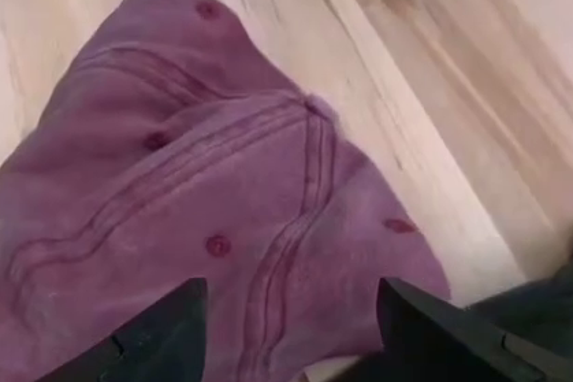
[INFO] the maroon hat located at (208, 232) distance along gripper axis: 0.052m
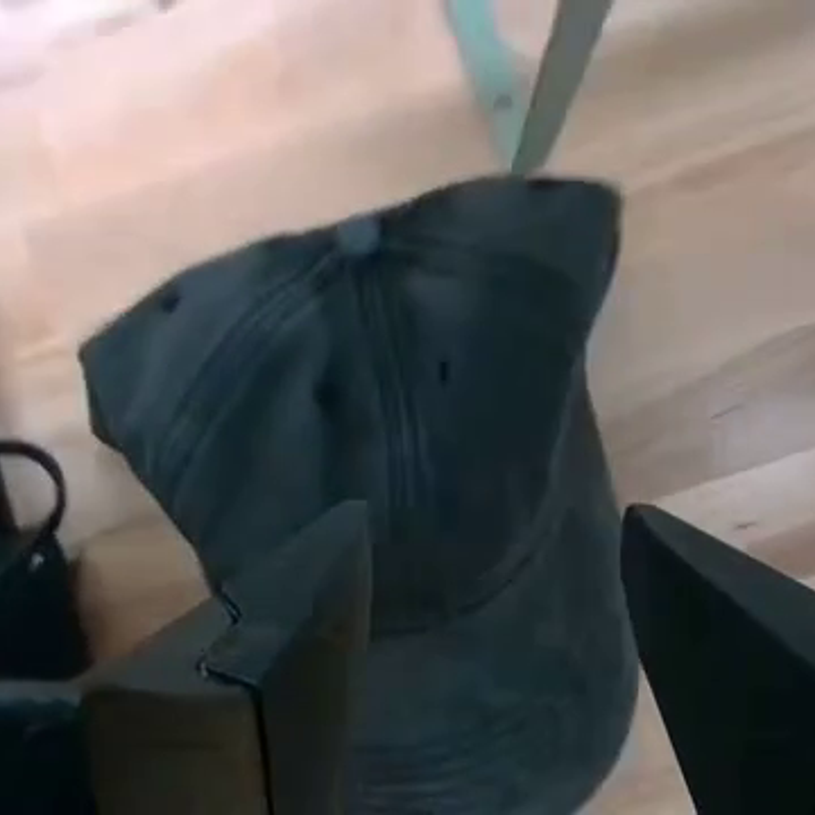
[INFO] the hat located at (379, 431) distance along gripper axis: 0.118m
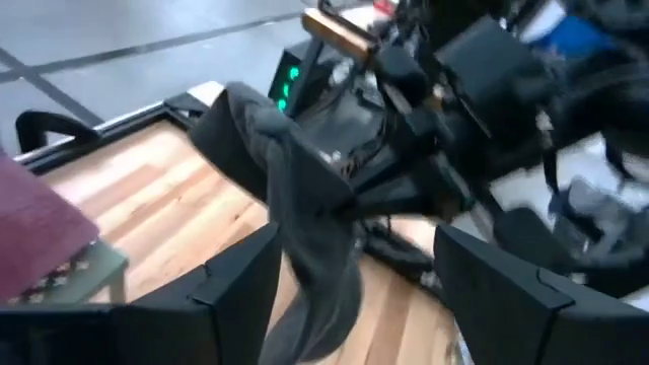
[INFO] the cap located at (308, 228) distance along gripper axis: 0.088m
